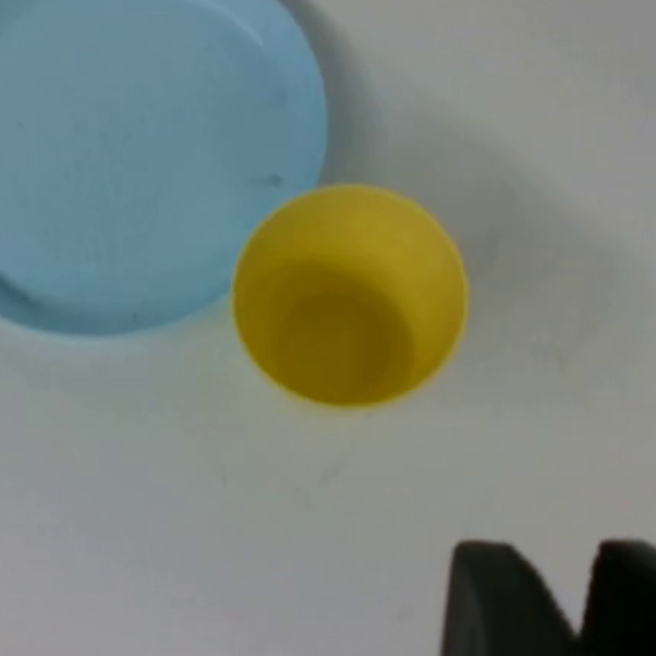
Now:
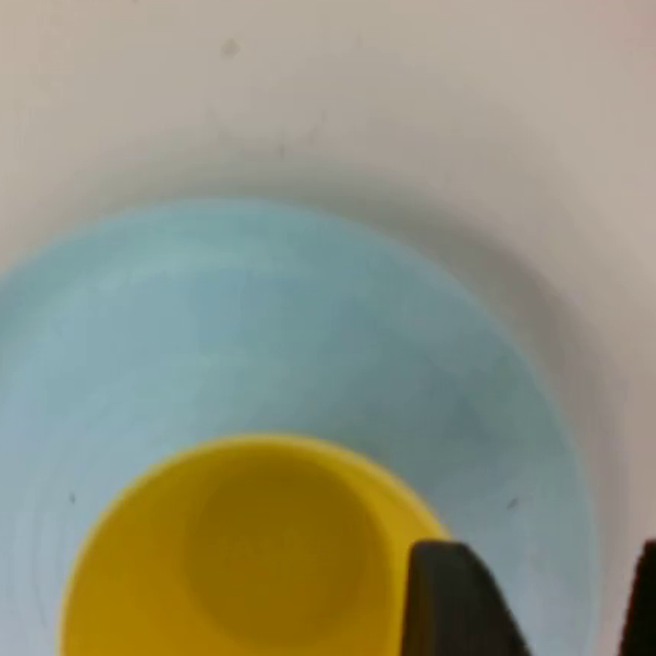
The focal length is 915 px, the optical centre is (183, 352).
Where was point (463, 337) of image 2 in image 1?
[241, 4]
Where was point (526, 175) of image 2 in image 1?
out of view
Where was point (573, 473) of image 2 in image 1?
[309, 65]
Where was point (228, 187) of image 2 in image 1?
out of view
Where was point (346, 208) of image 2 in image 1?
out of view
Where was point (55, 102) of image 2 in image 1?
out of view
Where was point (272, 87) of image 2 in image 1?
out of view
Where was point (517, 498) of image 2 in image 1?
[281, 89]
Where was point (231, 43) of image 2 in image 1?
out of view
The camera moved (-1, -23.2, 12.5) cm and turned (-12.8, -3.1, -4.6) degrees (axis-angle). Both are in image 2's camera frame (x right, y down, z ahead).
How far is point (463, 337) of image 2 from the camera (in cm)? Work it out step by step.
In image 1: (241, 4)
Lens distortion: small
With the camera's turn undone = (241, 4) rotated by (12.8, 3.1, 4.6) degrees = (342, -250)
Parallax in y = -250 − 337 = -587 px
Pixels from centre = -250 − 352 = -602 px
Depth = (focal length × move down − pixels from centre × move ahead) ÷ parallax = (915 × (-23.2) − (-602) × 12.5) ÷ (-587) = (-21228 − (-7525)) ÷ (-587) = -13703 ÷ (-587) = 23.3 cm
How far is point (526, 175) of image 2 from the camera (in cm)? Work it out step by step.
In image 1: out of view, so can't triangulate
Depth ≈ 23.5 cm
